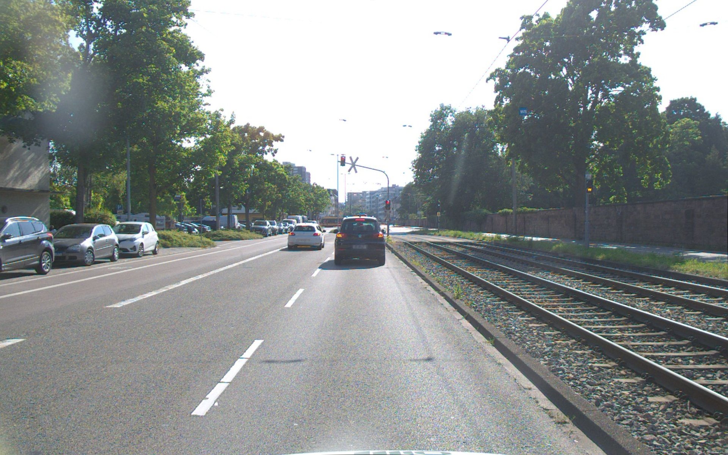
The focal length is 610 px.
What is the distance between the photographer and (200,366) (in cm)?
631

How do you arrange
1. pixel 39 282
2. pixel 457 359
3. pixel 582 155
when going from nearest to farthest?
pixel 457 359 < pixel 39 282 < pixel 582 155

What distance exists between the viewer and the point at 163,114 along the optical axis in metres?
30.7

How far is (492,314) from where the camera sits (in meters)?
9.96

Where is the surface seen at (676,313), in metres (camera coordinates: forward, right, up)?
(10.40, 5.21, -1.44)

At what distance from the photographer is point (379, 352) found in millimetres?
7073

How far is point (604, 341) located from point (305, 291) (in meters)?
6.89

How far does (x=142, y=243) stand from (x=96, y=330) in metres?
21.1

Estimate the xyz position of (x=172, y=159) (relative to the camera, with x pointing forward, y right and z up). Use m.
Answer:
(36.09, -11.66, 3.61)

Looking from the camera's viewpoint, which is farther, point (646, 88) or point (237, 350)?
point (646, 88)

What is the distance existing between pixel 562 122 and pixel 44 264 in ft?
104

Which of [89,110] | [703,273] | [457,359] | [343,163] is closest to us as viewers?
[457,359]

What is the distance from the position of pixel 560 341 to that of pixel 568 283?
26.2 ft

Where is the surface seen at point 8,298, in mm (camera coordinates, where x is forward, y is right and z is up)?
(12408, -7329, -1454)

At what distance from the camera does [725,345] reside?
7.41 m

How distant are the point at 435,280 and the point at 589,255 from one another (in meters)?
10.5

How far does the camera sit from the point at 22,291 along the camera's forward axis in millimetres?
13874

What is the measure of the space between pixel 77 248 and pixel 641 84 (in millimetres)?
30890

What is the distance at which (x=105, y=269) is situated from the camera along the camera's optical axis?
68.0ft

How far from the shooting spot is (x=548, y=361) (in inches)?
260

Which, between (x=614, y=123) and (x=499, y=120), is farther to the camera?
(x=499, y=120)

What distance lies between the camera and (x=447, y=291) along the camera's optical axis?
12573mm

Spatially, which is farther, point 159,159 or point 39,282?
point 159,159
